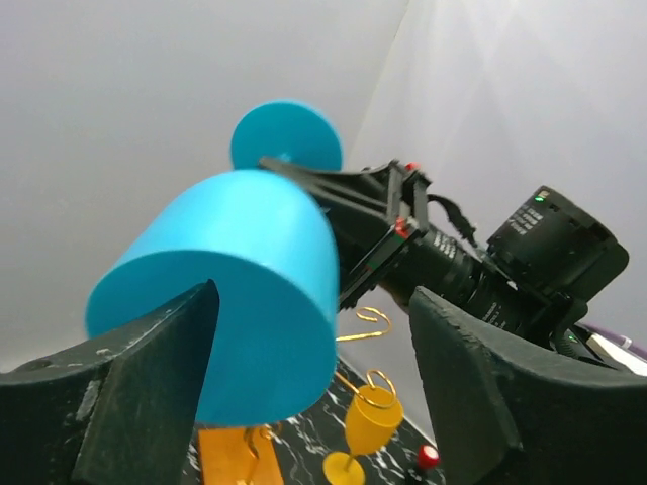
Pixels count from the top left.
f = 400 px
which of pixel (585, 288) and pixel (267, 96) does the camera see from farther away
pixel (267, 96)
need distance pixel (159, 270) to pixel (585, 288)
264mm
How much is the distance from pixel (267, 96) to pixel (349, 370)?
639mm
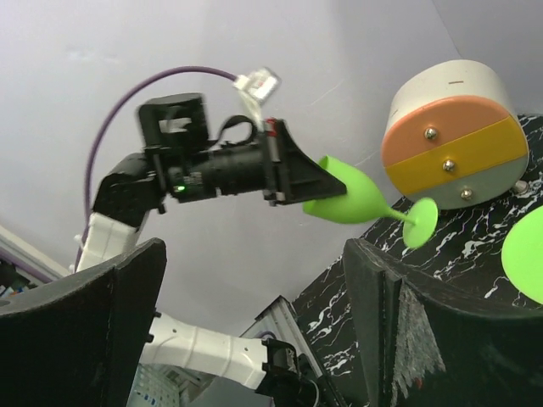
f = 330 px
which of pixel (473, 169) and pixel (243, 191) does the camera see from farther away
pixel (473, 169)
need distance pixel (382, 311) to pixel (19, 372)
89mm
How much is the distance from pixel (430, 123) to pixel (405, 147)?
62mm
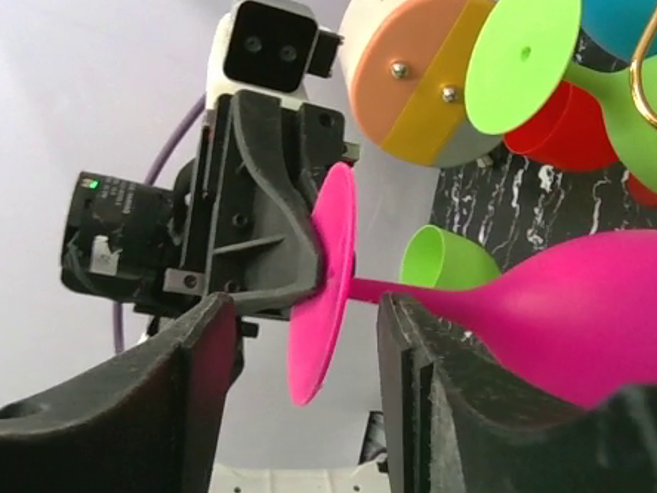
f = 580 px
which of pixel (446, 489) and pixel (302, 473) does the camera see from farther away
pixel (302, 473)
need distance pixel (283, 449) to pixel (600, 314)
792mm
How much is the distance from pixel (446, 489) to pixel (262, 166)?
174mm
